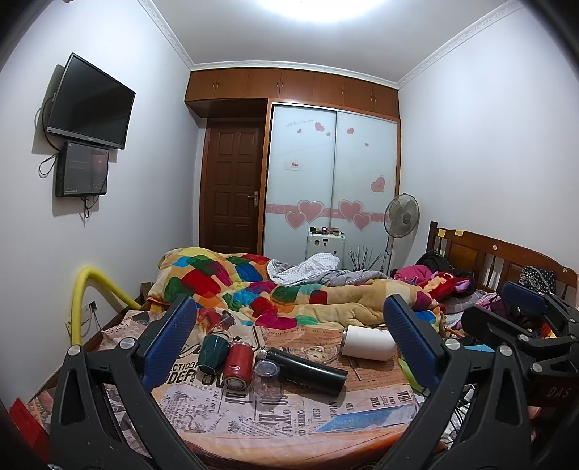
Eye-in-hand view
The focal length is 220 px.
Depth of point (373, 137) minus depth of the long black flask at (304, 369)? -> About 1.851 m
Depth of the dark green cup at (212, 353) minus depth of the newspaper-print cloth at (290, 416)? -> About 0.104 m
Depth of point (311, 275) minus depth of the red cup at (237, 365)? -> About 0.752 m
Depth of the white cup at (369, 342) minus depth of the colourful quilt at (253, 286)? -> About -0.617 m
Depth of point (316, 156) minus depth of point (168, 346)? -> About 2.208 m
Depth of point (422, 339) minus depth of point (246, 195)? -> About -2.828 m
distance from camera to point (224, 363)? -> About 0.447 m
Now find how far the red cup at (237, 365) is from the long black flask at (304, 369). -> About 0.142 m
